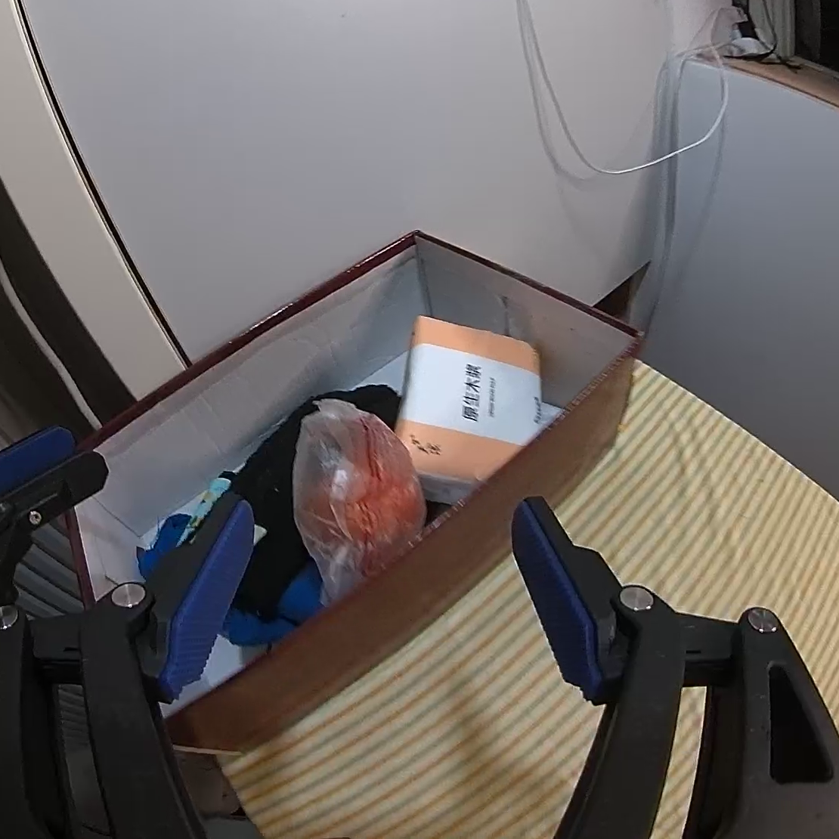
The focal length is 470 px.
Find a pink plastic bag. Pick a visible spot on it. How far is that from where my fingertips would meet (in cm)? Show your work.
Where the fingertips would meet: pixel (384, 510), depth: about 12.9 cm
Pink plastic bag: pixel (360, 503), depth: about 17.4 cm
Forward = object depth - fingertip depth = 17.4 - 12.9 = 4.5 cm
Right of the fingertips: about -0.9 cm
Down from the fingertips: about 1.0 cm
Distance = sqrt(forward^2 + right^2 + down^2) = sqrt(4.5^2 + (-0.9)^2 + 1.0^2) = 4.7 cm
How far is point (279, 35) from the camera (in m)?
0.203
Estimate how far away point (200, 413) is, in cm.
29.7
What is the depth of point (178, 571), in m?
0.081
